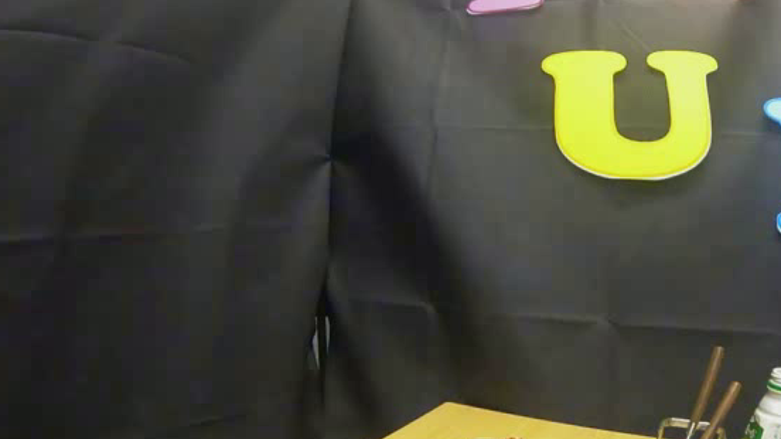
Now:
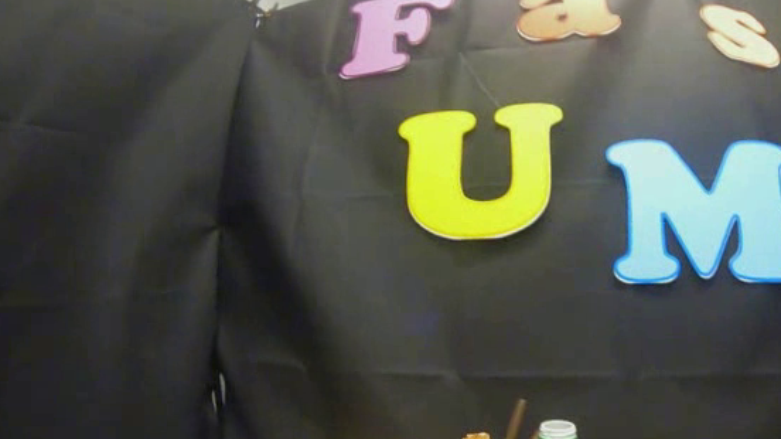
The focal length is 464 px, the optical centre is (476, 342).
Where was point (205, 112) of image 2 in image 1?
[317, 41]
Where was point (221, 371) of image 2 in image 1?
[328, 313]
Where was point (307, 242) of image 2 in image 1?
[442, 176]
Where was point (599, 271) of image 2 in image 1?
[760, 222]
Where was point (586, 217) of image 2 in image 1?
[744, 168]
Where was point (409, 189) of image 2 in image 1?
[558, 124]
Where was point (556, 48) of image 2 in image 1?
[699, 3]
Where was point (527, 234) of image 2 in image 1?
[687, 179]
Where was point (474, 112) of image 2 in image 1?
[624, 54]
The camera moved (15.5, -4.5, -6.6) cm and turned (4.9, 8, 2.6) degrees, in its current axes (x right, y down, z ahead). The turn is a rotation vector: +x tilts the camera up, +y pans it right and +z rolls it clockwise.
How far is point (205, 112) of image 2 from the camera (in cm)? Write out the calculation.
Same point in image 1: (317, 41)
Lens distortion: too large to triangulate
Depth ≈ 82.7 cm
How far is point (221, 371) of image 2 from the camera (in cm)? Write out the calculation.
Same point in image 1: (328, 313)
Lens distortion: too large to triangulate
Depth ≈ 97.5 cm
